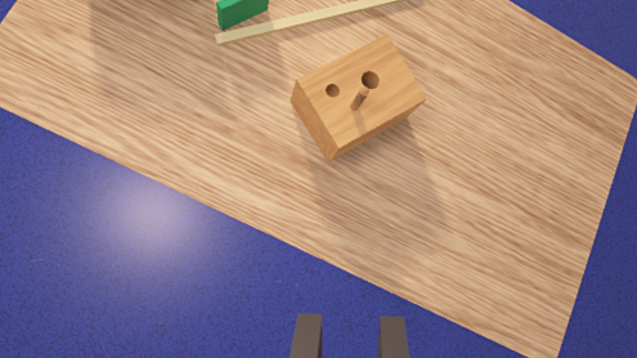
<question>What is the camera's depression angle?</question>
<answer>75 degrees</answer>
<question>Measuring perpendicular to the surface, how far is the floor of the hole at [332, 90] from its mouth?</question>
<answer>1.7 centimetres</answer>
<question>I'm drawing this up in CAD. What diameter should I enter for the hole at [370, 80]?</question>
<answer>2.0 centimetres</answer>
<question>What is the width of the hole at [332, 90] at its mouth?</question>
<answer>1.4 centimetres</answer>
